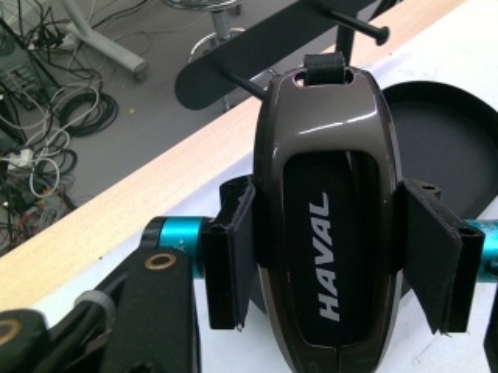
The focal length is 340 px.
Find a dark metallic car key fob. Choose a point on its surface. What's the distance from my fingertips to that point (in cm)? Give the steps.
Where the fingertips would meet: at (323, 208), depth: about 11.4 cm
Dark metallic car key fob: at (327, 174), depth: about 8.1 cm
Ahead = object depth - fingertip depth = 8.1 - 11.4 = -3.3 cm
Right of the fingertips: about -0.2 cm
Down from the fingertips: about -1.0 cm
Total distance = sqrt(ahead^2 + right^2 + down^2) = sqrt((-3.3)^2 + (-0.2)^2 + (-1.0)^2) = 3.5 cm
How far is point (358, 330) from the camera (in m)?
0.08
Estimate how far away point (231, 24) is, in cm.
154.8
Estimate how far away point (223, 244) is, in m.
0.07
